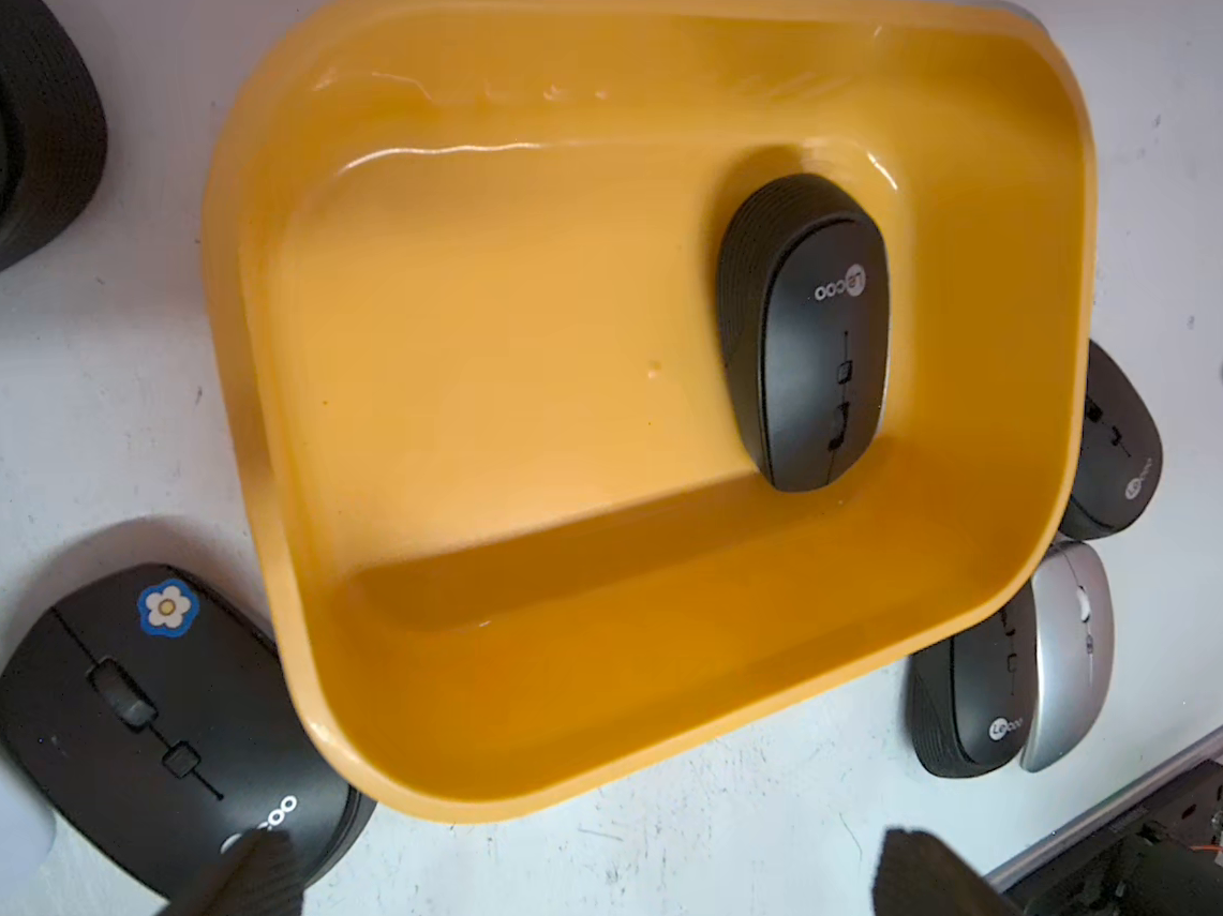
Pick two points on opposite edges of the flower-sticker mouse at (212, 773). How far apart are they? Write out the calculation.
True size ≈ 8.9 cm
Edge pixels: (48, 609), (316, 877)
Size in pixels = √((316 - 48)² + (877 - 609)²) = 379 px
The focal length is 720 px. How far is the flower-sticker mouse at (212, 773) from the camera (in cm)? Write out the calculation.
Distance from the camera = focal length × true size / size in pixels = 720 × 8.9 / 379 = 16.9 cm
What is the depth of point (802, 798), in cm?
30.3
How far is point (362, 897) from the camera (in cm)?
22.5
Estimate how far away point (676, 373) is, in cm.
23.8
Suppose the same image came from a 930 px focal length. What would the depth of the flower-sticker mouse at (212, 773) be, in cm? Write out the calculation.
Distance from the camera = focal length × true size / size in pixels = 930 × 8.9 / 379 = 21.8 cm
